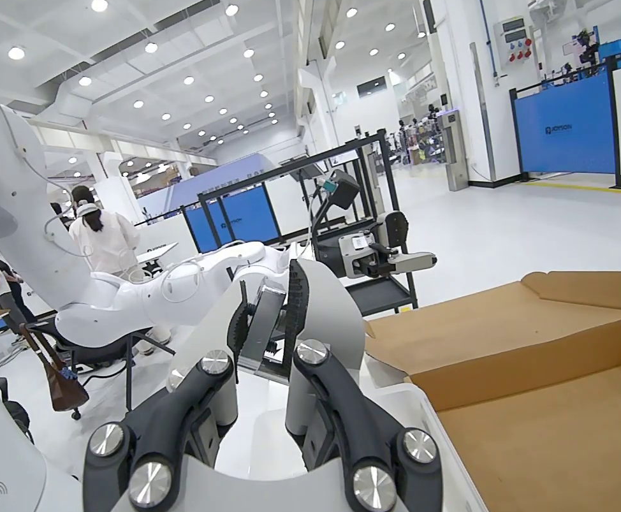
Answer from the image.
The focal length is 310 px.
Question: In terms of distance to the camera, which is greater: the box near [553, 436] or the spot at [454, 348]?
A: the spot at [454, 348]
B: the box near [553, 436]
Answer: A

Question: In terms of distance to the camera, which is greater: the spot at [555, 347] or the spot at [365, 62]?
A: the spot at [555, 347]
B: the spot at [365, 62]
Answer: B

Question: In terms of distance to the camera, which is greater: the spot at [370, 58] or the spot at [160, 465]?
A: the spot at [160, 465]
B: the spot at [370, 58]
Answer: B

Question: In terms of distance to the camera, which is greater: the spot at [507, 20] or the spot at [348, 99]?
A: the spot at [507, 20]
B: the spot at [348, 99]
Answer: B

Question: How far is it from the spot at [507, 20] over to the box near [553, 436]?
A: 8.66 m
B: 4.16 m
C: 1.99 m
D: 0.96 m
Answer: B

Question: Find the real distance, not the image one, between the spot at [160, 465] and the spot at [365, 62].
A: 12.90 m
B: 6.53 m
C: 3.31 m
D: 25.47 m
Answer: B

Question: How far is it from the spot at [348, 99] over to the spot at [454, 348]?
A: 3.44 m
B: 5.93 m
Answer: B

